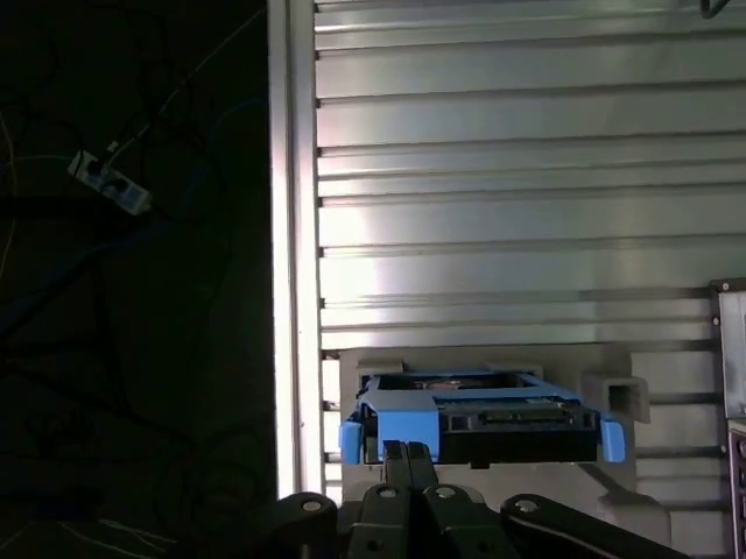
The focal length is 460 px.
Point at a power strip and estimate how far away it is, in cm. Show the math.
Position in the image: (108, 182)
Edge pixels: (73, 159), (149, 209)
Span in the image = √((149 − 73)² + (209 − 159)²) = 91 px
Actual span ≈ 24.6 cm
Distance from the camera = focal length × actual span ÷ span in the image = 460 × 24.6 ÷ 91 = 124.4 cm
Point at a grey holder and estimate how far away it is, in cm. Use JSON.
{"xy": [614, 395], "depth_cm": 32.7}
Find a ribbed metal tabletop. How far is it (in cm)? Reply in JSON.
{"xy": [501, 188], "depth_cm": 35.7}
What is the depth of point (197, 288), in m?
1.204
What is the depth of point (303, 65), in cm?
36.7
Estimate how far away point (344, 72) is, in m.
0.366
